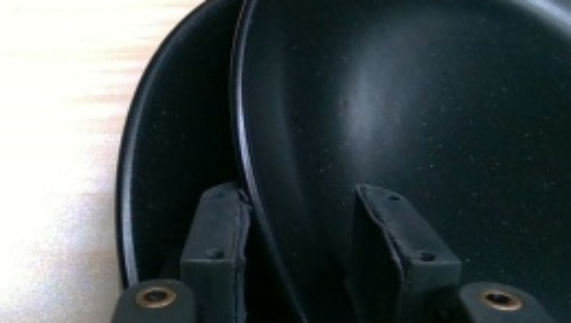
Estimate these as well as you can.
- Under 60 mm from the camera, the surface at column 255, row 73?
A) Yes
B) No
- B
- I need to know which of the surface at column 482, row 27 and the surface at column 490, row 247 is farther from the camera.
A) the surface at column 482, row 27
B) the surface at column 490, row 247
- A
- How far is the surface at column 240, row 293 located from the surface at column 394, row 113?
A) 76 mm
B) 107 mm
- B
- What's the depth to the surface at column 38, row 139?
A) 80 mm
B) 48 mm
C) 135 mm
- C
